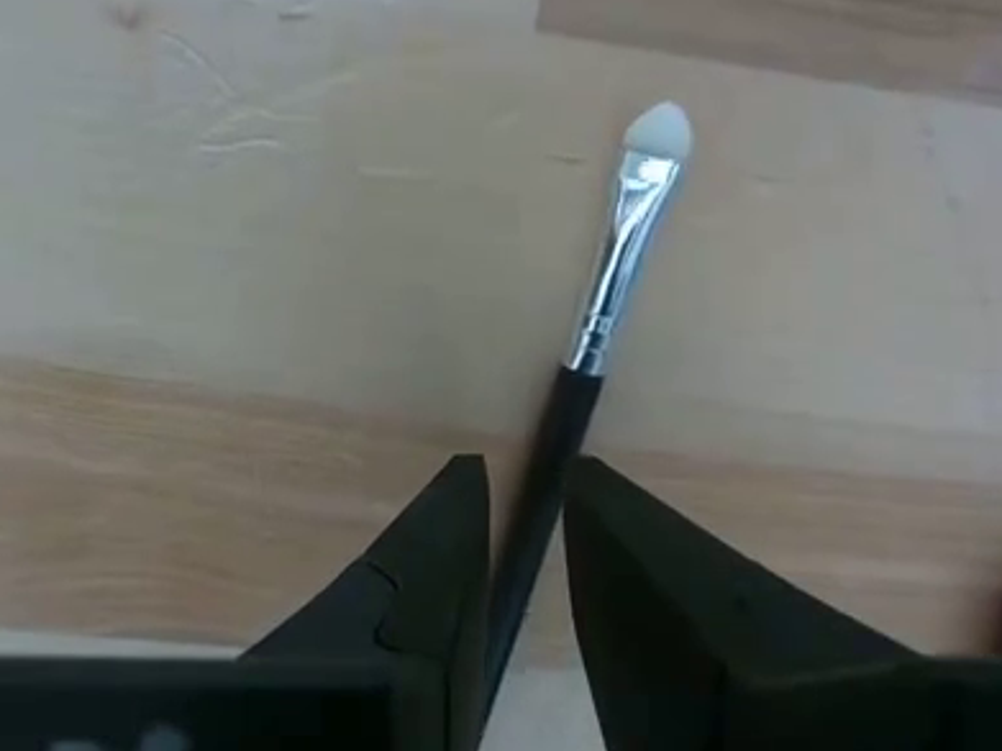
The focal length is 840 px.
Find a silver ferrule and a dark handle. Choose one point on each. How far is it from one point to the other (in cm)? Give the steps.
Silver ferrule: pixel (644, 180), depth ~ 11.3 cm
Dark handle: pixel (572, 401), depth ~ 11.8 cm
Offset across the image ~ 3.2 cm
Depth offset = 11.8 - 11.3 = 0.5 cm
Distance = sqrt(offset across the image**2 + depth offset**2) = sqrt(3.2**2 + 0.5**2) = 3.2 cm
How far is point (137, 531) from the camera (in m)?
0.117
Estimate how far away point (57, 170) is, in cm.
10.7
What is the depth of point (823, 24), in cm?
11.1
